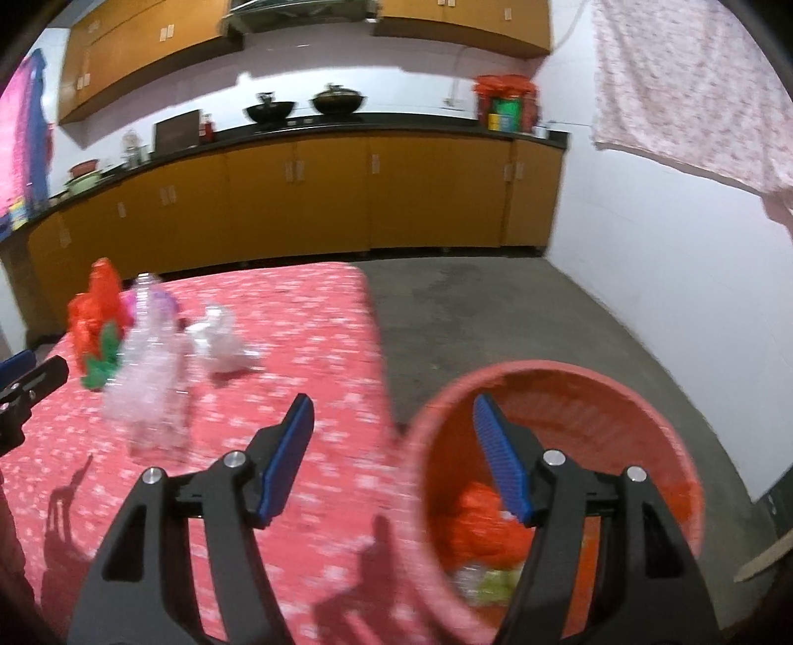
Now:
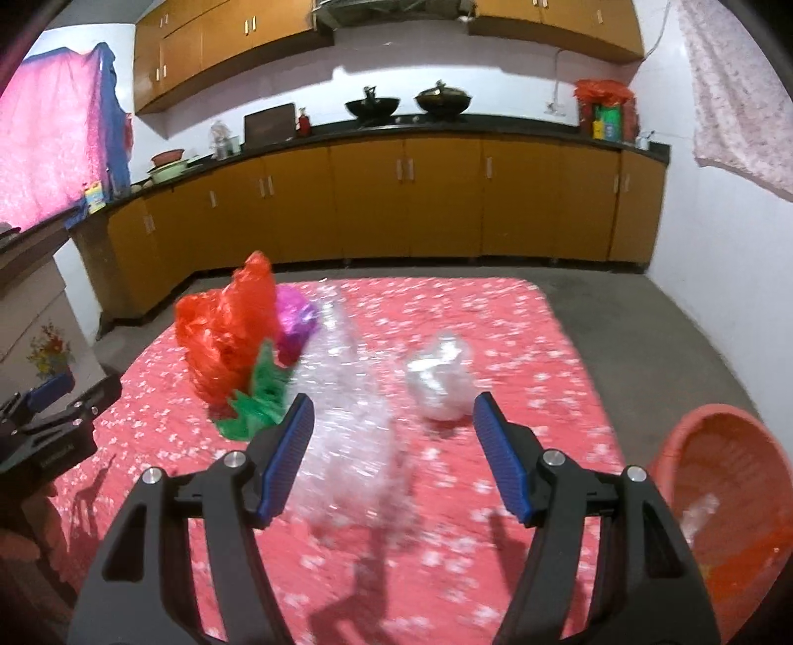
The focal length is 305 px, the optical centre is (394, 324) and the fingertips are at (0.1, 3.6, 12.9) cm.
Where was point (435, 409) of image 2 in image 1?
[206, 361]
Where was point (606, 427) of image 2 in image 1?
[365, 379]
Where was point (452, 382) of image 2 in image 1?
[218, 340]
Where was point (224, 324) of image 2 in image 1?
[90, 317]
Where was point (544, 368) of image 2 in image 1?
[323, 332]
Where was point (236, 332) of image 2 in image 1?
[95, 320]
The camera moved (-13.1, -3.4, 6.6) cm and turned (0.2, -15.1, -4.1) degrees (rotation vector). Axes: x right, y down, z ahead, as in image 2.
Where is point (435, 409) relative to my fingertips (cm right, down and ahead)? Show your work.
Same point in image 1: (206, 361)
Lens distortion: too large to triangulate
Depth ≈ 20.1 cm
Right of the camera ≈ 2.8 cm
Down from the camera ≈ 5.8 cm
From the fingertips = (right, down, depth) − fingertips = (2.8, 5.8, 20.1) − (0.1, 3.6, 12.9) = (2.7, 2.2, 7.2) cm
Would closing now pinch that exact spot? no
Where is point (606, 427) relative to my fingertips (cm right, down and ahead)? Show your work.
Same point in image 1: (365, 379)
Lens distortion: too large to triangulate
Depth ≈ 19.2 cm
Right of the camera ≈ 17.1 cm
Down from the camera ≈ 8.3 cm
From the fingertips = (right, down, depth) − fingertips = (17.1, 8.3, 19.2) − (0.1, 3.6, 12.9) = (17.0, 4.7, 6.3) cm
Would closing now pinch that exact spot? no
